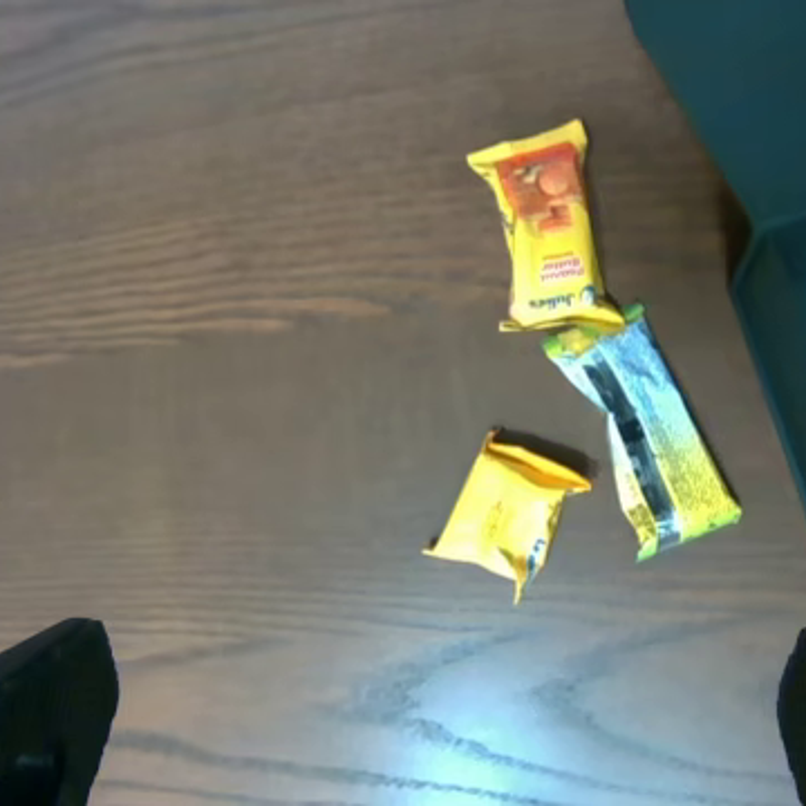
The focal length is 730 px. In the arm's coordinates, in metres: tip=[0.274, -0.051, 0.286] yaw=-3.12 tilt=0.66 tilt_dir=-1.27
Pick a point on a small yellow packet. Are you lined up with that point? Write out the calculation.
Small yellow packet: pixel (502, 513)
Where the gripper would land if lowered vertically: (556, 565)
Gap right in the picture ≈ -0.024 m
Gap up in the picture ≈ 0.027 m
Picture right, in the arm's axes = (cos(yaw), sin(yaw)) = (cos(-3.12), sin(-3.12)) = (-1.000, -0.022)
Picture up, in the arm's axes = (-sin(yaw), cos(yaw)) = (0.022, -1.000)
Move = gap right * picture right + gap up * picture up = -0.024 * (-1.000, -0.022) + 0.027 * (0.022, -1.000) = (0.025, -0.026) m
Target = tip + move = (0.274, -0.051) + (0.025, -0.026) = (0.299, -0.077) m
Length of the move = sqrt(0.025^2 + (-0.026)^2) = 0.036 m
Lined up (within 0.02 m)? 0.036 >= 0.02, so no
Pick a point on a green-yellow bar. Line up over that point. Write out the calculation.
Green-yellow bar: pixel (650, 437)
Where the gripper would land if lowered vertically: (556, 565)
Gap right in the picture ≈ 0.048 m
Gap up in the picture ≈ 0.063 m
Picture right, in the arm's axes = (cos(yaw), sin(yaw)) = (cos(-3.12), sin(-3.12)) = (-1.000, -0.022)
Picture up, in the arm's axes = (-sin(yaw), cos(yaw)) = (0.022, -1.000)
Move = gap right * picture right + gap up * picture up = 0.048 * (-1.000, -0.022) + 0.063 * (0.022, -1.000) = (-0.047, -0.064) m
Target = tip + move = (0.274, -0.051) + (-0.047, -0.064) = (0.227, -0.115) m
Length of the move = sqrt((-0.047)^2 + (-0.064)^2) = 0.079 m
Lined up before moving (within 0.02 m)? 0.079 >= 0.02, so no
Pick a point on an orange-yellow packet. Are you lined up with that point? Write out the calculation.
Orange-yellow packet: pixel (538, 225)
Where the gripper would land if lowered vertically: (556, 565)
Gap right in the picture ≈ -0.004 m
Gap up in the picture ≈ 0.175 m
Picture right, in the arm's axes = (cos(yaw), sin(yaw)) = (cos(-3.12), sin(-3.12)) = (-1.000, -0.022)
Picture up, in the arm's axes = (-sin(yaw), cos(yaw)) = (0.022, -1.000)
Move = gap right * picture right + gap up * picture up = -0.004 * (-1.000, -0.022) + 0.175 * (0.022, -1.000) = (0.008, -0.175) m
Target = tip + move = (0.274, -0.051) + (0.008, -0.175) = (0.282, -0.226) m
Length of the move = sqrt(0.008^2 + (-0.175)^2) = 0.175 m
Lined up (within 0.02 m)? 0.175 >= 0.02, so no
